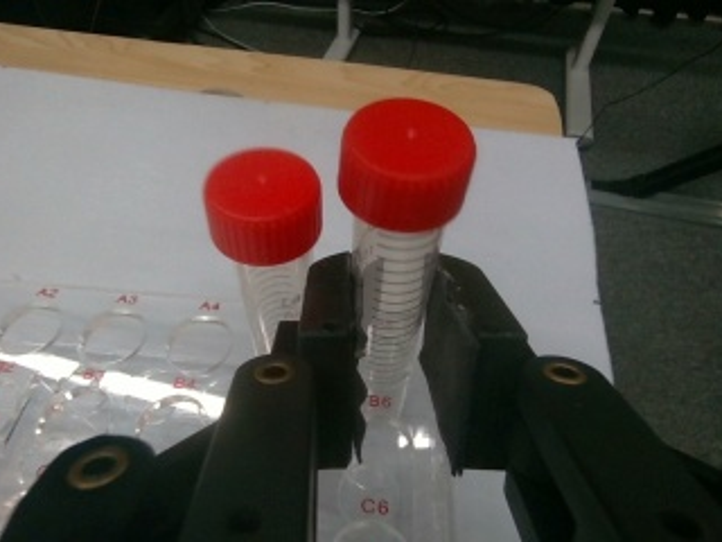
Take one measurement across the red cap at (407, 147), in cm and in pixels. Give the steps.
Actual size ≈ 1.9 cm
Opposite edges: (407, 98), (407, 231)
Size in pixels = 231 - 98 = 133 px
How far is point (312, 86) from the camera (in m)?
0.376
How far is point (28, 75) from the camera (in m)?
0.348
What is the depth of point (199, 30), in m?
1.695
